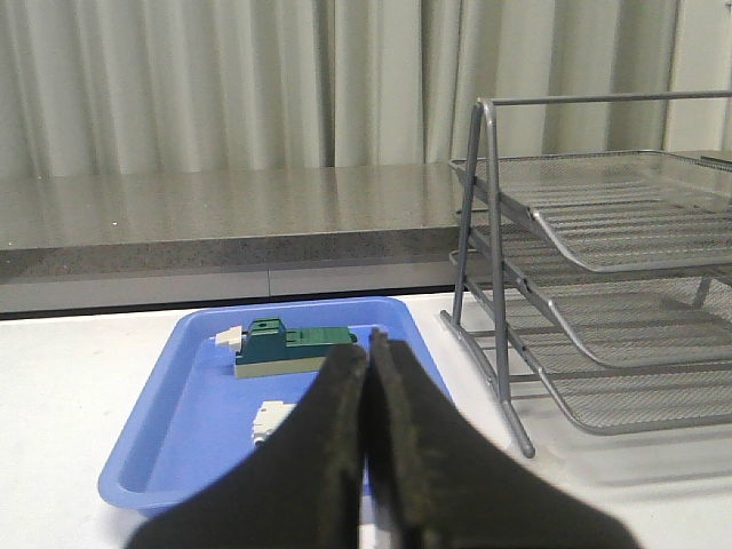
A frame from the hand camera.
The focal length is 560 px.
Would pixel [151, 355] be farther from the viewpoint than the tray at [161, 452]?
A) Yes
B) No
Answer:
A
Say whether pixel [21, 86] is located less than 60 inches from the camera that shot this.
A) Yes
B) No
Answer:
A
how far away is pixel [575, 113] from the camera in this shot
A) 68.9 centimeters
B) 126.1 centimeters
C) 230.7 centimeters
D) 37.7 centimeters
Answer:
B
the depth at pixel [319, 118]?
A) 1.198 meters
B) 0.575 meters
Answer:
A
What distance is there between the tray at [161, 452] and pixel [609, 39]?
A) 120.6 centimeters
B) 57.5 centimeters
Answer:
A
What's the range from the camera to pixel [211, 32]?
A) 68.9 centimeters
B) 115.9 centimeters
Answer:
B
